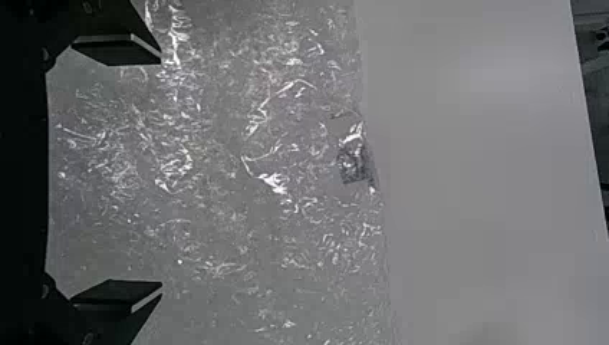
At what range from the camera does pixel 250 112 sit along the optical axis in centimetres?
16.1

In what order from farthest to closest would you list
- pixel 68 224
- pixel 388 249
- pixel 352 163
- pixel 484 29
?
pixel 484 29, pixel 388 249, pixel 352 163, pixel 68 224

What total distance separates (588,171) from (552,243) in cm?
8.5

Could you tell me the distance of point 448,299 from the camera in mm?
235

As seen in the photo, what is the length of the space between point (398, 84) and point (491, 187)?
118 millimetres

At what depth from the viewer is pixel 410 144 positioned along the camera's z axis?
23.5 cm

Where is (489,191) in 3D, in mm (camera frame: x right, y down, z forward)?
(148, 17, 256)

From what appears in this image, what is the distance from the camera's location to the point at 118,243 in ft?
0.454

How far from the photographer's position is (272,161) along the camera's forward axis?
0.536ft

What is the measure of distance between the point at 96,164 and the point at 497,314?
0.966 ft

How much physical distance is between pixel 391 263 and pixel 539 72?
229 mm

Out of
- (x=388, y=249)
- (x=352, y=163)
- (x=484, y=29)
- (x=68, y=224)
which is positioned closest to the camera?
(x=68, y=224)

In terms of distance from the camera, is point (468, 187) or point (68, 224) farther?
point (468, 187)

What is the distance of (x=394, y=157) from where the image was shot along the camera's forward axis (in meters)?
0.230

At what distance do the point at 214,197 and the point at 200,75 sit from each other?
0.061 meters

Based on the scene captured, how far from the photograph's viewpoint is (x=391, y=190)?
22.7 cm

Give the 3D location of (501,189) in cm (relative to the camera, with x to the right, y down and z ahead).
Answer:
(16.2, 1.5, 26.0)

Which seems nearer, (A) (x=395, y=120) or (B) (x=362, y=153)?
(B) (x=362, y=153)

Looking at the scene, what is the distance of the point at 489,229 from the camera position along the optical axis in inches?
9.96

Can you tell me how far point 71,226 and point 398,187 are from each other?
0.635 feet

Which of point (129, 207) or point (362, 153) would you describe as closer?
point (129, 207)

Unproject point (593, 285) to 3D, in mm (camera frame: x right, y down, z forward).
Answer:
(262, 105, 286)

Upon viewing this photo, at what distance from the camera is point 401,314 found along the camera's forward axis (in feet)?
0.727
